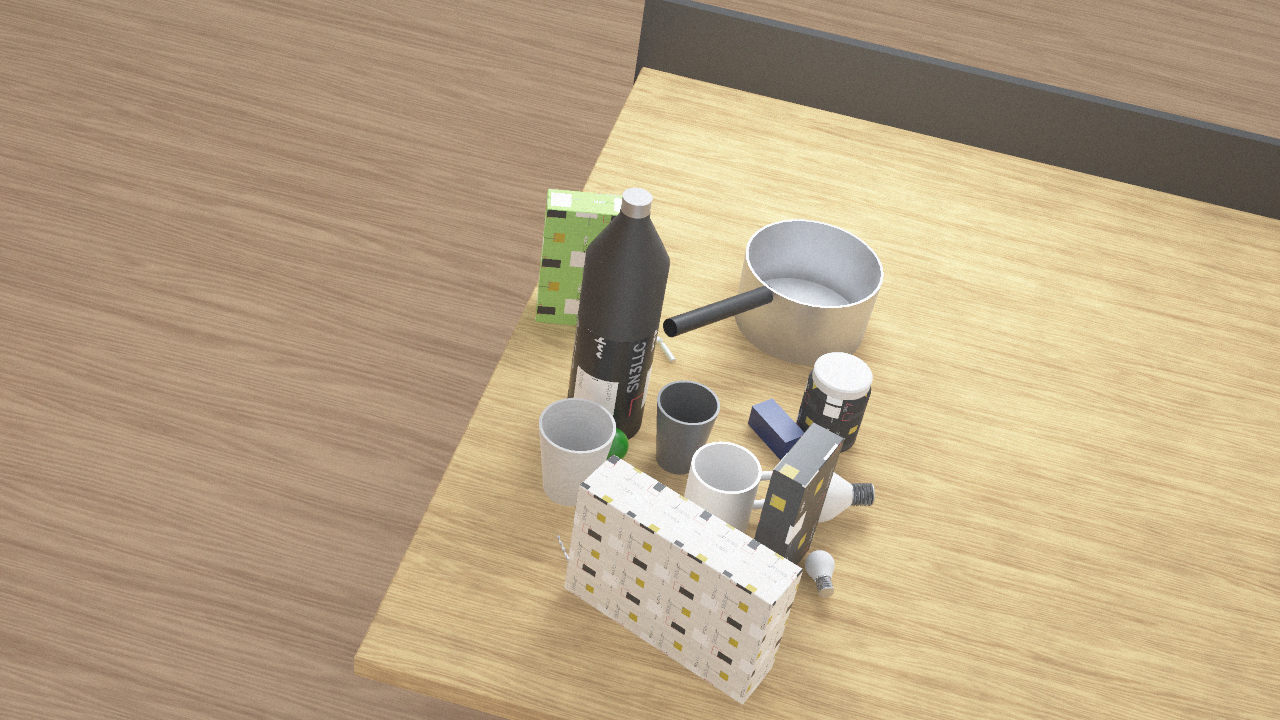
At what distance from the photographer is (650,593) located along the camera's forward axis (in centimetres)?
136.6

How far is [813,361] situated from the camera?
1.742m

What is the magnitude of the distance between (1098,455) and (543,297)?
2.243 ft

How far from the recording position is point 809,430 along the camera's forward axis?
4.643ft

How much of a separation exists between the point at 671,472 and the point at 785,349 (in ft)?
0.813

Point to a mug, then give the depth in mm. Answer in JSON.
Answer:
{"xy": [726, 475], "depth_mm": 1549}

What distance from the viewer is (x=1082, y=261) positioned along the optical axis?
197.8cm

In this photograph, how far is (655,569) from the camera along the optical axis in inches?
52.85

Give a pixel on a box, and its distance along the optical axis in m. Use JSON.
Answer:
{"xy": [568, 249], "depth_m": 1.666}

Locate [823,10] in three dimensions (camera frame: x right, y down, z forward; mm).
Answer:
(545, -1039, 4261)

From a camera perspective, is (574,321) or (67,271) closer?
(574,321)

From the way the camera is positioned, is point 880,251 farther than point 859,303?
Yes

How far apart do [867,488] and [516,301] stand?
5.462ft

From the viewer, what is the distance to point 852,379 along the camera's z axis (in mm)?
1584

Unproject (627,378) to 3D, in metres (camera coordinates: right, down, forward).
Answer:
(-0.013, 0.020, 1.539)

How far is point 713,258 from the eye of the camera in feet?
6.163

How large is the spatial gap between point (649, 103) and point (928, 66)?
0.412 metres

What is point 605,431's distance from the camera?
4.969 feet

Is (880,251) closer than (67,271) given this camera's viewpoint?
Yes
